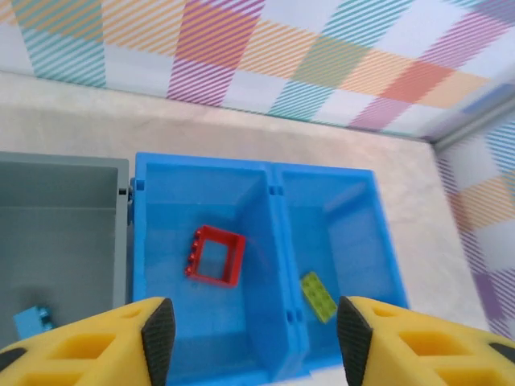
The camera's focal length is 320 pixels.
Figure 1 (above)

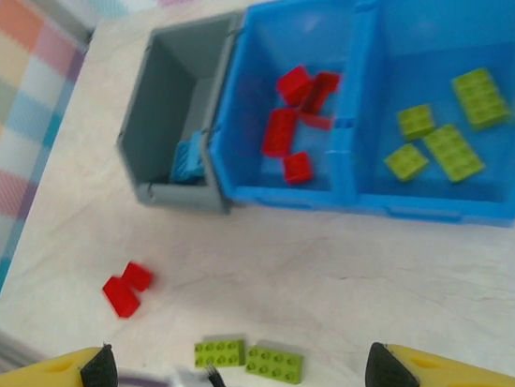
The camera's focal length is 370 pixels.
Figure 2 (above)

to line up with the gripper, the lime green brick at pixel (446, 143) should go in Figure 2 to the left.
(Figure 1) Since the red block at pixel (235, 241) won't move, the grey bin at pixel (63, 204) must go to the right in the image to meet it.
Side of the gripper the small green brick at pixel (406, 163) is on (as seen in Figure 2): right
